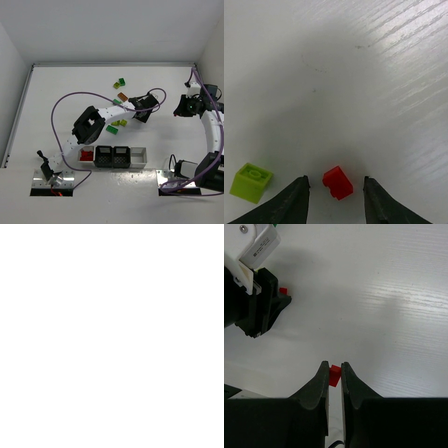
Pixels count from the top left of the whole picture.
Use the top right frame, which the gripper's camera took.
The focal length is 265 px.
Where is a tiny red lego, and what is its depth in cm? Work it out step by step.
Position in the image: (337, 183)
Edges: (328, 171), (346, 196)
Apparent size = sqrt((346 - 328)**2 + (196 - 171)**2) = 31 px
True size ~ 1.7 cm
Distance = focal length * true size / apparent size = 265 * 1.7 / 31 = 14.5 cm
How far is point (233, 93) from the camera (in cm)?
13.7
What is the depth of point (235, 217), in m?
0.160
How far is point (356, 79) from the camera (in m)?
0.134
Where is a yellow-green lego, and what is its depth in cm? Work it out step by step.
Position in the image: (251, 183)
Edges: (244, 199), (257, 167)
Apparent size = sqrt((257 - 244)**2 + (199 - 167)**2) = 35 px
True size ~ 1.9 cm
Distance = focal length * true size / apparent size = 265 * 1.9 / 35 = 14.4 cm
